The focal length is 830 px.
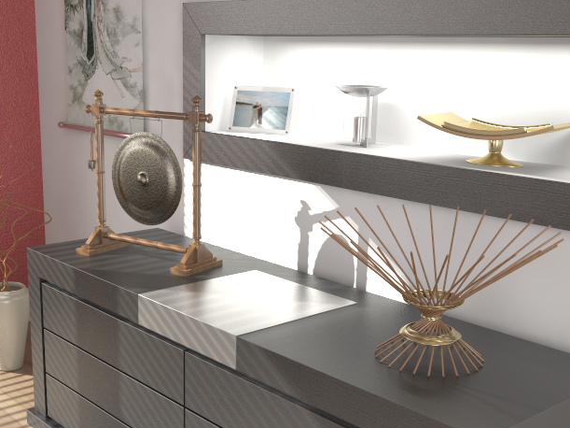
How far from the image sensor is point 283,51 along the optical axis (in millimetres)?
2802

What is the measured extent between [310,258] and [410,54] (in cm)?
65

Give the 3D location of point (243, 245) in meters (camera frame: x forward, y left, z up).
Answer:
(2.68, 0.14, -0.10)

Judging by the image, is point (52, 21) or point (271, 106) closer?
point (271, 106)

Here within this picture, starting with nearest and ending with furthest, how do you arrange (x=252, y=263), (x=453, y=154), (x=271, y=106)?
1. (x=453, y=154)
2. (x=252, y=263)
3. (x=271, y=106)

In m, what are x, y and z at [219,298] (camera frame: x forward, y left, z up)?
(2.11, 0.17, -0.22)

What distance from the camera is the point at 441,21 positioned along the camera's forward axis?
2.00 metres

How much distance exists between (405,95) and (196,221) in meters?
0.71

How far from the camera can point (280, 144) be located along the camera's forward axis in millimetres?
2464

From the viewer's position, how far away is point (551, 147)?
2119 millimetres

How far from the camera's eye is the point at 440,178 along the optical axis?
2.05m

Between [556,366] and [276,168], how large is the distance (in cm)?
107

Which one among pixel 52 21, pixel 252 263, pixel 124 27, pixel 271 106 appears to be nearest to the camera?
pixel 252 263

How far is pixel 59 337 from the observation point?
250 centimetres

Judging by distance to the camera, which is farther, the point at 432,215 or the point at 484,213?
the point at 432,215

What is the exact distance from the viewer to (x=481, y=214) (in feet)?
6.47

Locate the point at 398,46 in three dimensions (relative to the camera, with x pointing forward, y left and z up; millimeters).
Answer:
(2441, -329, 485)

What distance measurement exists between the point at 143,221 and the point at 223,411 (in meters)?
0.77

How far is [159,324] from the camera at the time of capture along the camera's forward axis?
2.07 meters

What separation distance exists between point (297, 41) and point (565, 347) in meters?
1.37

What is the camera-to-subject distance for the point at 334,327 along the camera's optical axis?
1917mm

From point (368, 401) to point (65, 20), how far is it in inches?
91.9

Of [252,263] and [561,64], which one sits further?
[252,263]
